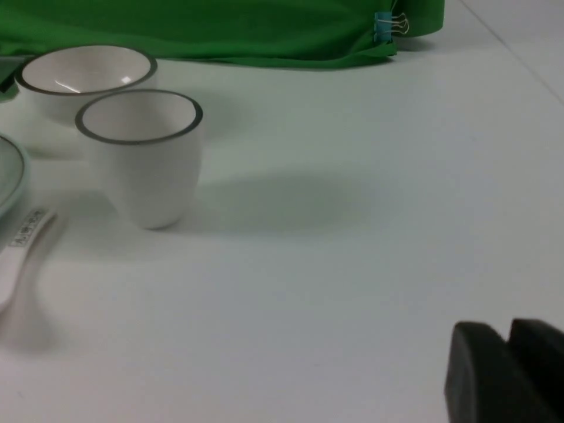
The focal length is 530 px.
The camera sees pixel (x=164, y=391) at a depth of two hundred seventy-one millimetres.
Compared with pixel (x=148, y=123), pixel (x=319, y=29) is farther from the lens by two hundred forty-two millimetres.
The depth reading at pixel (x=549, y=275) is three hundred thirty-nine millimetres.
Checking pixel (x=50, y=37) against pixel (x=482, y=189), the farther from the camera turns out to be pixel (x=50, y=37).
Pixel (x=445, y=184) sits four hundred twenty-four millimetres from the camera.
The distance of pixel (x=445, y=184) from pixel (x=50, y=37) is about four hundred sixty-five millimetres.
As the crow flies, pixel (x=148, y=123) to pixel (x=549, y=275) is two hundred eighty-five millimetres.
